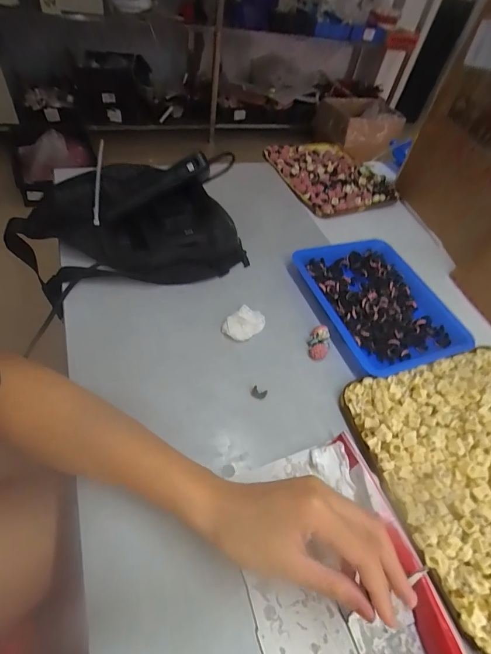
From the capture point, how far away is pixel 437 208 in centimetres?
60.0

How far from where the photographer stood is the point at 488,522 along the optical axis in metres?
0.289

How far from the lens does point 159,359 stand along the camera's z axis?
371mm

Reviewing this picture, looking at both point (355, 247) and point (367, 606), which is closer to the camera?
point (367, 606)

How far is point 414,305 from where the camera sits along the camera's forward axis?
0.471 metres

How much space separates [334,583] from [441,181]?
62.7 cm

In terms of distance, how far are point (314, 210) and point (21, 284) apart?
1556 millimetres

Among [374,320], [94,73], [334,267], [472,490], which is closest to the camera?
[472,490]

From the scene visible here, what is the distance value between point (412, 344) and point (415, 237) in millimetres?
357

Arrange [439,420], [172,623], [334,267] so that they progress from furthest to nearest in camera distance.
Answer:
[334,267], [439,420], [172,623]

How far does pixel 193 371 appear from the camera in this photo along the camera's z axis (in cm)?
37.1

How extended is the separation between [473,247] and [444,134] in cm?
19.7

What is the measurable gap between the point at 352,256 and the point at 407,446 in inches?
11.56

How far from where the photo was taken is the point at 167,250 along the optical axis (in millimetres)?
414

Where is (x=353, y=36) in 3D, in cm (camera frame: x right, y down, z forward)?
(66.7, -178.9, 208.4)

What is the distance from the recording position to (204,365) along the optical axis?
0.377 metres

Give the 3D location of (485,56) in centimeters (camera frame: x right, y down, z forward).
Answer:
(33.0, -37.2, 46.6)

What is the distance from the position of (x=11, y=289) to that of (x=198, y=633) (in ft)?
5.921

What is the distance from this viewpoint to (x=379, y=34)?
202.9 centimetres

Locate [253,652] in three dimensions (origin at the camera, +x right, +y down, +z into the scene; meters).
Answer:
(0.006, 0.232, 0.241)

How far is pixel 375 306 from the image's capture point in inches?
17.34

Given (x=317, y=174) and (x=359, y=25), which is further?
(x=359, y=25)
